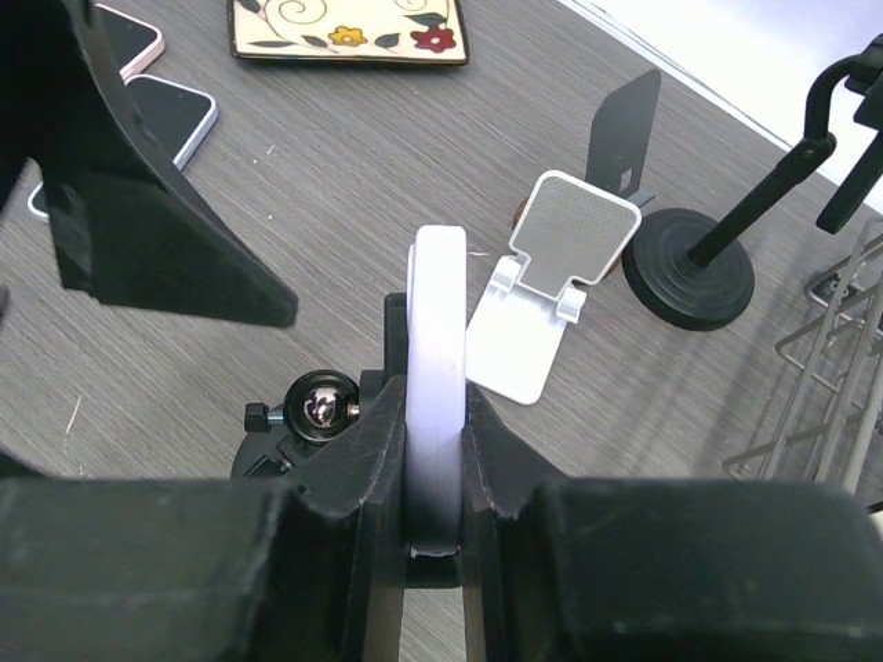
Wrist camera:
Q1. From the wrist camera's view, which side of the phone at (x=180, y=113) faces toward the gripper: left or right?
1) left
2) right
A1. 2

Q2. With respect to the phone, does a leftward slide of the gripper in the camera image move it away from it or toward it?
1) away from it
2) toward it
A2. 2

